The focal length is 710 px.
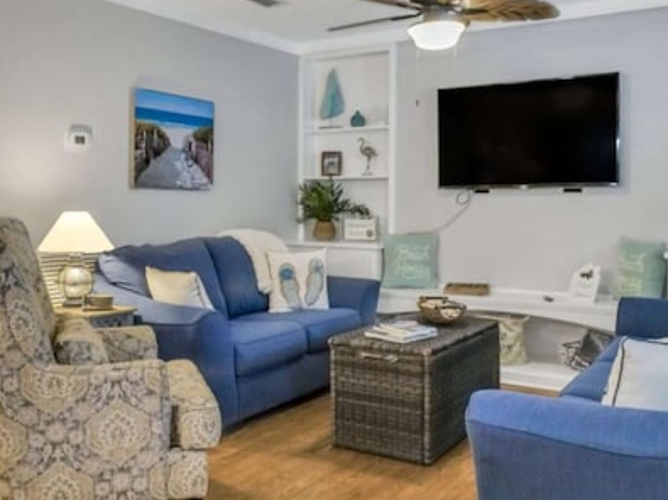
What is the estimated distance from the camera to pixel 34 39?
3737 mm

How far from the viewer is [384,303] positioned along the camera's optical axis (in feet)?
16.7

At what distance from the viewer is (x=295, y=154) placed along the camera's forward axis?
583 cm

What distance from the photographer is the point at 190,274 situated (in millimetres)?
3789

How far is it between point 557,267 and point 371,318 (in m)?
1.32

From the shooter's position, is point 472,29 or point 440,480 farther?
point 472,29

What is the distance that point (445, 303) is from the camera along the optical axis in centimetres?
371

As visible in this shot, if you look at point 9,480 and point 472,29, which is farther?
point 472,29

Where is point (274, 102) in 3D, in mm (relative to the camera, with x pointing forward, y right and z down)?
(5582, -470, -1173)

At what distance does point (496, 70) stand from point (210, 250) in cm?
237

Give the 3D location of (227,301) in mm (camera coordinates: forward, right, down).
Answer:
(4260, -639, 306)

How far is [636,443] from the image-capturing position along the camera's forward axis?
1.51 meters

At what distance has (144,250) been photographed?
3.98m

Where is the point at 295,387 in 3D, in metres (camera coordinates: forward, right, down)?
(4.00, -0.22, 0.76)

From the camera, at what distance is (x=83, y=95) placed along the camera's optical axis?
403 cm

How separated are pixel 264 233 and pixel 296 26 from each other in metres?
1.54

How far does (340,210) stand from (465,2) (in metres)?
2.60

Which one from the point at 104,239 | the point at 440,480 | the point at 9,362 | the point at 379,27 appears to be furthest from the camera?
the point at 379,27

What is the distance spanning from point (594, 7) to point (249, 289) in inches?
112

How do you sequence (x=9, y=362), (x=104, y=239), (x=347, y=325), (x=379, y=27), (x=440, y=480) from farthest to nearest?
1. (x=379, y=27)
2. (x=347, y=325)
3. (x=104, y=239)
4. (x=440, y=480)
5. (x=9, y=362)

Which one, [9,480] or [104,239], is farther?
[104,239]

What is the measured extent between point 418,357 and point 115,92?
2.44 metres

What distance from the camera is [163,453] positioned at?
240 cm
